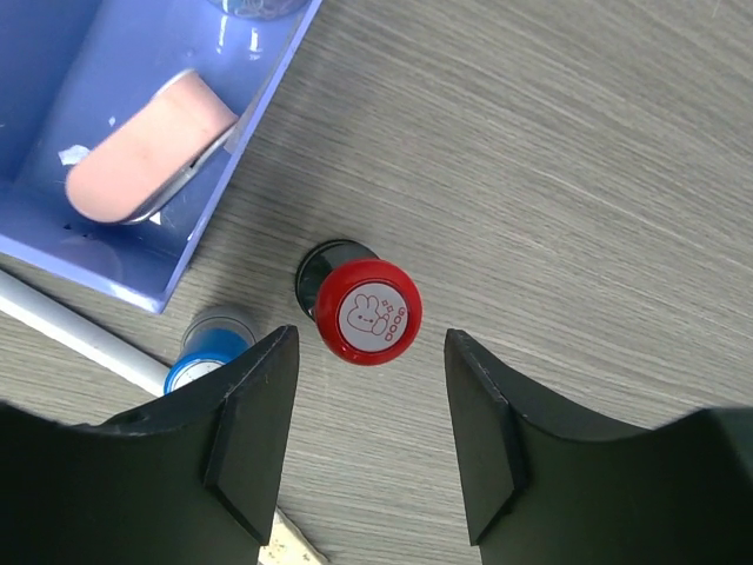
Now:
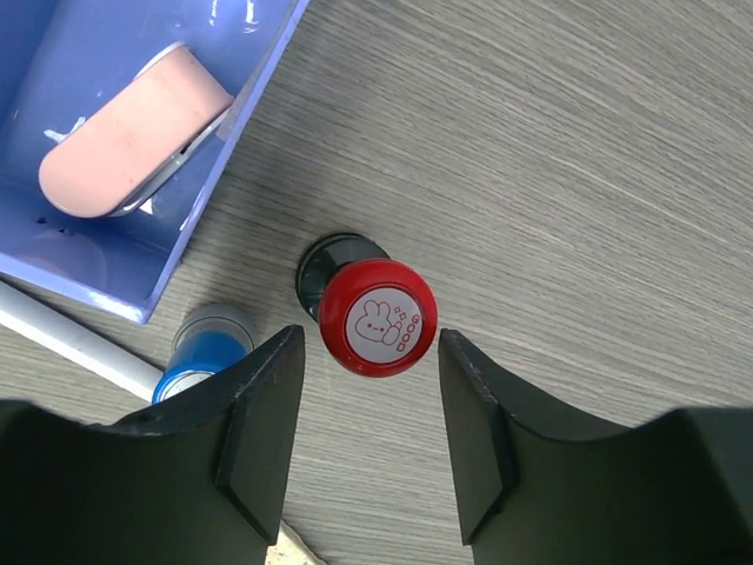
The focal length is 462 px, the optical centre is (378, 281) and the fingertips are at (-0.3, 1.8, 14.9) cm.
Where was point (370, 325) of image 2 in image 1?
[360, 317]
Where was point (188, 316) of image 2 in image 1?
[196, 317]
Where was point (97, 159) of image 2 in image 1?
[117, 170]
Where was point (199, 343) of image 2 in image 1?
[207, 337]
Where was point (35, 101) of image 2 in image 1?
[63, 121]
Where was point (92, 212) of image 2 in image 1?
[111, 217]
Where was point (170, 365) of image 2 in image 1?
[179, 358]
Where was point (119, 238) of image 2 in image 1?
[133, 244]
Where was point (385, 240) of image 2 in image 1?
[378, 247]
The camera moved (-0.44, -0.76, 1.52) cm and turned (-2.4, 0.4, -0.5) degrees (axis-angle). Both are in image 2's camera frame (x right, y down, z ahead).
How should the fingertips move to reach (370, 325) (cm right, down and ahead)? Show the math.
Match in image 1: (360, 317)
Lens distortion: small
With the camera's turn undone = (360, 317) rotated by (2.4, -0.4, 0.5) degrees = (357, 297)
Shift in y = 297 - 325 = -28 px
Pixels from centre = 297 - 281 = 16 px
Depth = (focal length · move down - pixels from centre · move ahead) / shift = (462 · (-0.76) - 16 · 1.52) / (-28) = (-351.12 - 24.32) / (-28) = -375.44 / (-28) = 13.4 cm
Right of the camera = (x - centre x) · depth / focal length = (370 - 378) · 13.4 / 462 = -0.2 cm
Down from the camera = (y - centre y) · depth / focal length = (325 - 281) · 13.4 / 462 = 1.3 cm
Offset = (right, down, depth) - fingertips = (-0.2, 1.3, 13.4) - (-0.3, 1.8, 14.9) = (0.1, -0.5, -1.5) cm
Between the fingers? maybe
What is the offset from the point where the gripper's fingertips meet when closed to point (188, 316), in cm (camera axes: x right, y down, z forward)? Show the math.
Match in image 1: (196, 317)
Lens distortion: small
With the camera's turn undone = (196, 317) rotated by (2.4, -0.4, 0.5) degrees = (192, 296)
Shift in y = 296 - 316 = -20 px
Pixels from centre = 296 - 281 = 15 px
Depth = (focal length · move down - pixels from centre · move ahead) / shift = (462 · (-0.76) - 15 · 1.52) / (-20) = (-351.12 - 22.8) / (-20) = -373.92 / (-20) = 18.7 cm
Right of the camera = (x - centre x) · depth / focal length = (188 - 378) · 18.7 / 462 = -7.7 cm
Down from the camera = (y - centre y) · depth / focal length = (316 - 281) · 18.7 / 462 = 1.4 cm
Offset = (right, down, depth) - fingertips = (-7.7, 1.4, 18.7) - (-0.3, 1.8, 14.9) = (-7.4, -0.4, 3.8) cm
Between the fingers? no
